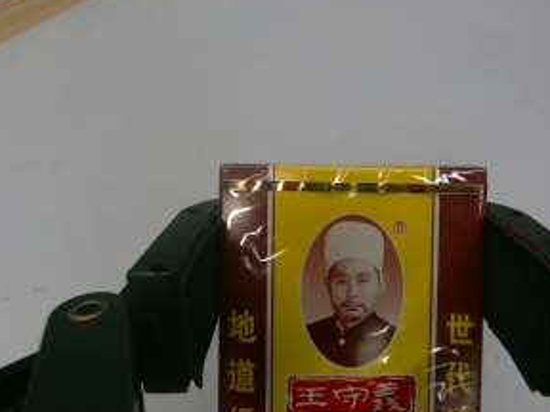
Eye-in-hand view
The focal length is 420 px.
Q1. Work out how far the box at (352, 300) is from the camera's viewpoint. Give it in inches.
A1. It's 3.2 inches away.

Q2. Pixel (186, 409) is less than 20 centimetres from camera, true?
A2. Yes.

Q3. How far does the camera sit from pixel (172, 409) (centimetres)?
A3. That's 15.9 centimetres.

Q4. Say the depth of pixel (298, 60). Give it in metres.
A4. Pixel (298, 60) sits about 0.244 metres away.

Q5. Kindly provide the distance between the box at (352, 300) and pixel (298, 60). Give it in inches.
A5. roughly 7.6 inches

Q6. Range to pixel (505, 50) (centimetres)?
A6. It's 22.8 centimetres away.

